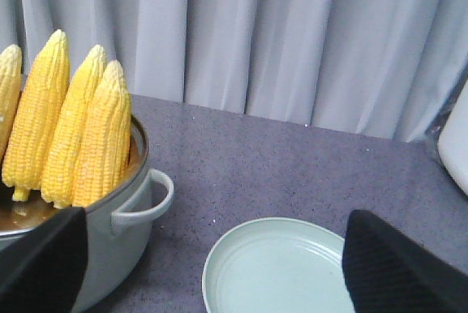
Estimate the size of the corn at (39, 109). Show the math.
True span ≈ 19.6 cm
Edges: (14, 200), (61, 31)
Span in pixels = √((61 − 14)² + (200 − 31)²) = 175 px
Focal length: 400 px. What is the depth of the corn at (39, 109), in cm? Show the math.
Distance = focal length × true span ÷ span in pixels = 400 × 19.6 ÷ 175 = 44.8 cm
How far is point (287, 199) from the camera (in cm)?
57.5
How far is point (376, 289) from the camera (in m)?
0.10
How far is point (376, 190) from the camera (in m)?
0.62
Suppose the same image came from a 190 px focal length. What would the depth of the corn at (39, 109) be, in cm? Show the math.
Distance = focal length × true span ÷ span in pixels = 190 × 19.6 ÷ 175 = 21.3 cm
